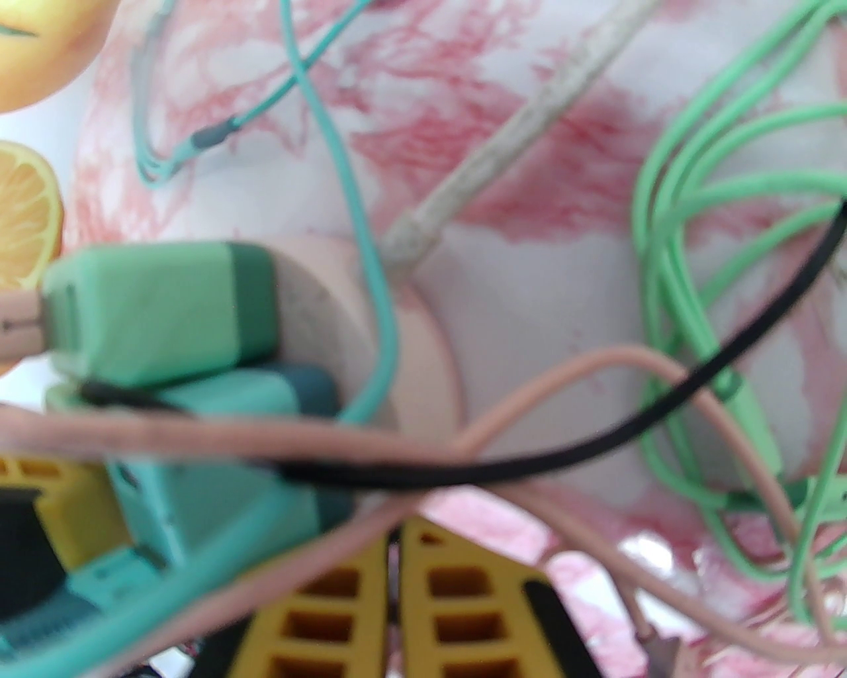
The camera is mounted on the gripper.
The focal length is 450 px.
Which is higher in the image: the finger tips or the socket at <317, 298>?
The socket at <317, 298>.
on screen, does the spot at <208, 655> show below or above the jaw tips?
Below.
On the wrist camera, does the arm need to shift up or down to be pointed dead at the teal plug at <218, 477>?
Up.
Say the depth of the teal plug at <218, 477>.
6.4 centimeters.
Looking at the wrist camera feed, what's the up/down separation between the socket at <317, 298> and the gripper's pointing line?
Up: 4.7 centimeters.
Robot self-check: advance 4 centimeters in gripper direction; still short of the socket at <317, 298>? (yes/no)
No.
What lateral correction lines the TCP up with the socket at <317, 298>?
Left: 1.9 centimeters.
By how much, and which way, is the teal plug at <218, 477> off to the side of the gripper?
Left: 3.1 centimeters.
